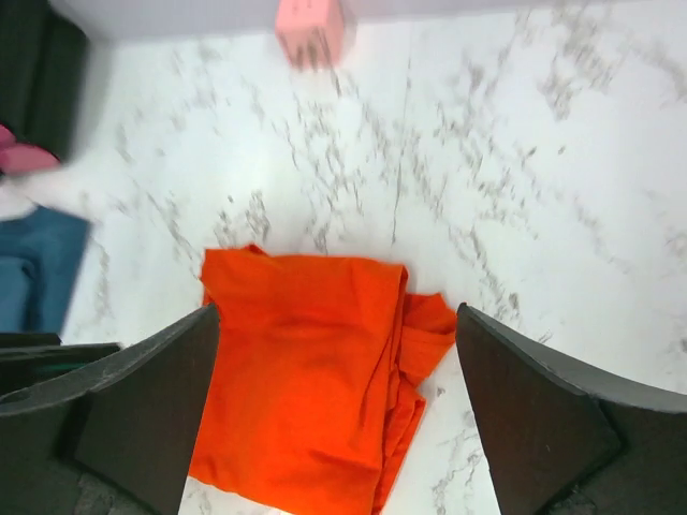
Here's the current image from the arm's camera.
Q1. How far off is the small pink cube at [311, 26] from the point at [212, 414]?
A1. 39.5cm

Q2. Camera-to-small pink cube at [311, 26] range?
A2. 43.3cm

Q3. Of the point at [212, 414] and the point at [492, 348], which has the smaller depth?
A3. the point at [492, 348]

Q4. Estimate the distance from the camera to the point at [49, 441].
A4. 6.4cm

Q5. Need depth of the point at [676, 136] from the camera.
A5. 36.9cm

